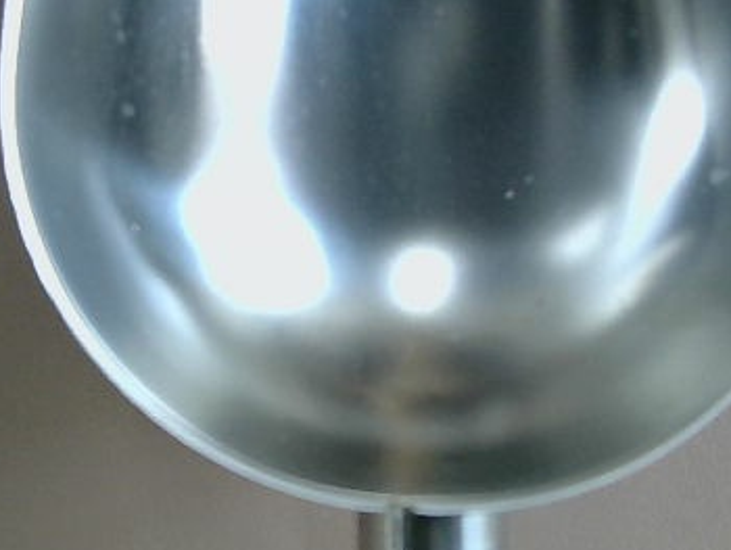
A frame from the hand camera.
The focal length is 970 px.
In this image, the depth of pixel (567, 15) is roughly 13 cm.
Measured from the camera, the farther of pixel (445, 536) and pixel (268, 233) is pixel (268, 233).
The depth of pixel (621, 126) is 12 cm.
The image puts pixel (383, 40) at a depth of 13 cm.
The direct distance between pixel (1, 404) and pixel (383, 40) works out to 11 cm.
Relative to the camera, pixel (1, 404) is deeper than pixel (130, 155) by 6 cm.
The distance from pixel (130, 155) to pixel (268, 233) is 2 cm.
